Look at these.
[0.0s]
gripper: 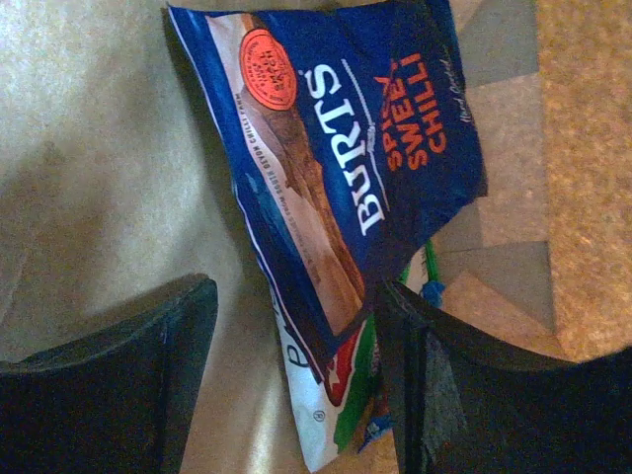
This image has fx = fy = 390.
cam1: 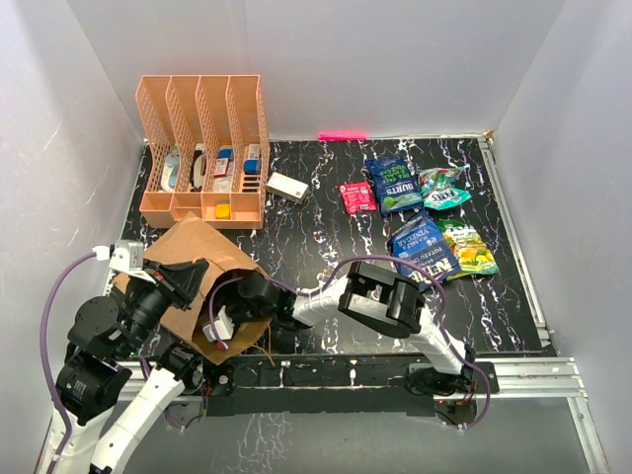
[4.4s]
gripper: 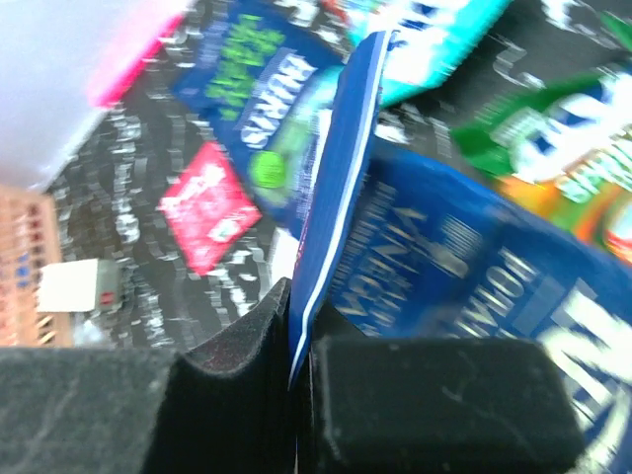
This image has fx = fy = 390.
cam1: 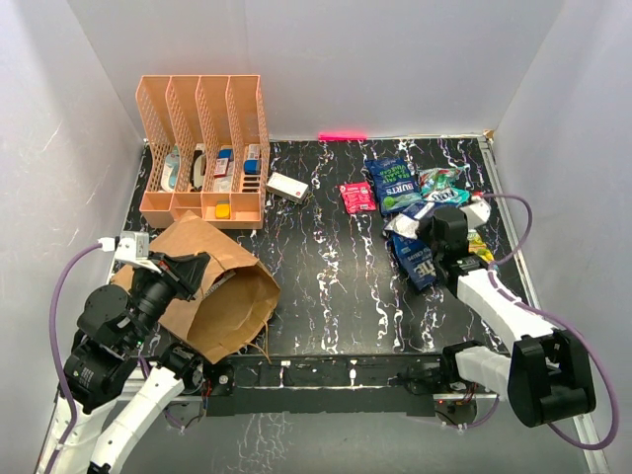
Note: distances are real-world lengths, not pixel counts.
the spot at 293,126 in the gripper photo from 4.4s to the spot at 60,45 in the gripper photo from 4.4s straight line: 35 centimeters
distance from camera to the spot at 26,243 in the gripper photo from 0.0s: 9 centimeters
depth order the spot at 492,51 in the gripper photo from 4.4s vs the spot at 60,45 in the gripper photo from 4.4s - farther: the spot at 60,45 in the gripper photo from 4.4s
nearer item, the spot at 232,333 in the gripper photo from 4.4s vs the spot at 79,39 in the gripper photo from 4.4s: the spot at 232,333 in the gripper photo from 4.4s
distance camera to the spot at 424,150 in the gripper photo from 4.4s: 26 centimeters
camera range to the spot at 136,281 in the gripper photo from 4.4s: 42 centimeters
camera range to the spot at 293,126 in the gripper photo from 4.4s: 29 centimeters
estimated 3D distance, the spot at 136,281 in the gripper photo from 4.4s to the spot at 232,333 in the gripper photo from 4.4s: 38 centimeters
